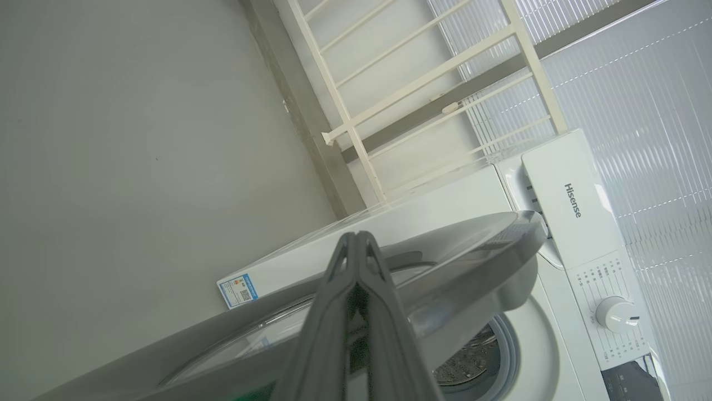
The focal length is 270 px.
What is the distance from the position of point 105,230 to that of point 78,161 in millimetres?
142

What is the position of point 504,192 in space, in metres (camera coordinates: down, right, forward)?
(-0.034, 0.239, 0.436)

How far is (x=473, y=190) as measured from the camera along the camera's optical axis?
448mm

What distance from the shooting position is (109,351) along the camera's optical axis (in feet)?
1.547

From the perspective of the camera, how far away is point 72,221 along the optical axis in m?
0.469

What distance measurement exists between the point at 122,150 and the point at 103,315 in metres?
0.350

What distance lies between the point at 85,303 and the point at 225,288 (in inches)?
10.29

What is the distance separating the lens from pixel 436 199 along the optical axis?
46.6cm

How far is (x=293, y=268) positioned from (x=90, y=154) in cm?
47.2

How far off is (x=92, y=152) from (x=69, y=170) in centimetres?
5.9

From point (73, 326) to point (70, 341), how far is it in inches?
0.96

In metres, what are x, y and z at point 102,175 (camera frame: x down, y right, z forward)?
(-0.078, -0.524, 0.532)

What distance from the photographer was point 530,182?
1.376 feet

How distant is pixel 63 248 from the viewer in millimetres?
449

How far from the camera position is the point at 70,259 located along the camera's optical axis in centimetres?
45.4

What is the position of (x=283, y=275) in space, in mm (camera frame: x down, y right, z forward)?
(137, -161, 588)

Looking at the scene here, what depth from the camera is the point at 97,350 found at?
45.6cm

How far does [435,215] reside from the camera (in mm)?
470
